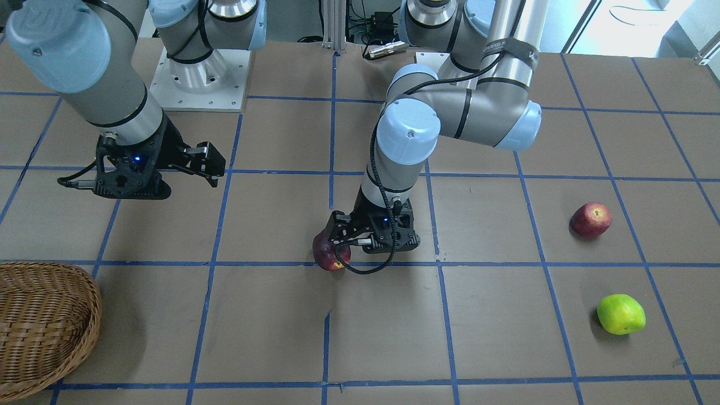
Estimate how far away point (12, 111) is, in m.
1.021
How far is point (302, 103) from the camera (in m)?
1.084
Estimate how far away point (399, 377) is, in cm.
74.4
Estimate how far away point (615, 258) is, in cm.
89.5
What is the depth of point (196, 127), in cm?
102.8
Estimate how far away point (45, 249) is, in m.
0.837
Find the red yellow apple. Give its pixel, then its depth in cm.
(591, 219), 86.8 cm
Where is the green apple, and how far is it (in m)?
(619, 314), 0.758 m
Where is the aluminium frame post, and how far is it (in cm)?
(334, 10), 108.8 cm
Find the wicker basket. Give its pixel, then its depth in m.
(50, 313), 0.755 m
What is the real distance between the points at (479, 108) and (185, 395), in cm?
70.4
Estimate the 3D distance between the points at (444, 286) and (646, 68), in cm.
100.4
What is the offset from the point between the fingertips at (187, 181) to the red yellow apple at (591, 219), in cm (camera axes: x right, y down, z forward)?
79.3, 7.1, 22.9
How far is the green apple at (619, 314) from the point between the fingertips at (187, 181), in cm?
83.0
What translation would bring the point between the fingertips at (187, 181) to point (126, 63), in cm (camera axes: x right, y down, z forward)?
4.3, -10.6, -23.8
